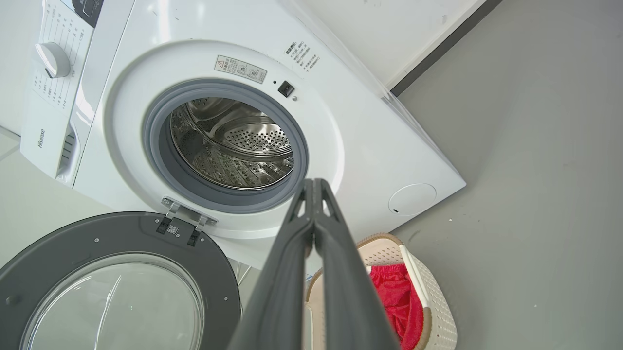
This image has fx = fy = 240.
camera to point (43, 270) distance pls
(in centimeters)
It's roughly 41.1 cm from the lens.
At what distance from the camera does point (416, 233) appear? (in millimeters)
I'd say 628 mm.
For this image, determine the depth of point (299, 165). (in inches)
I'd say 20.4 in.
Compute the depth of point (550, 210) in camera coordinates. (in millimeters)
Approximately 430 mm.
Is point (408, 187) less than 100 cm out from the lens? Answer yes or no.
Yes.
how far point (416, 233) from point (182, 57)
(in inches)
~25.4 in
